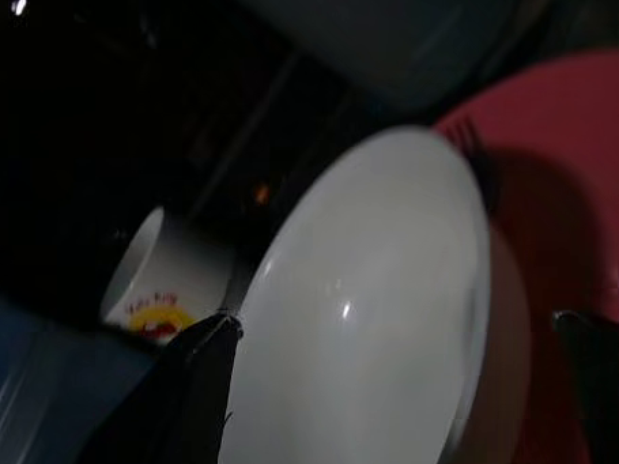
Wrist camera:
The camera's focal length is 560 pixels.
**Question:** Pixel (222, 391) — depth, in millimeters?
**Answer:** About 99 mm

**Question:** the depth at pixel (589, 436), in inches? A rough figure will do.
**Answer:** About 3 in

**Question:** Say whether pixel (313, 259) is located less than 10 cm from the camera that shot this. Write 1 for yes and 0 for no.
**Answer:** 0

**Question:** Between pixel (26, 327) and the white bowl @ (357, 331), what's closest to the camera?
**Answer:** The white bowl @ (357, 331)

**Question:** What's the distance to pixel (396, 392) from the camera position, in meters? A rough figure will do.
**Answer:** About 0.20 m

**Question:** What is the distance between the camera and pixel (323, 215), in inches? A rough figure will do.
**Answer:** About 9 in

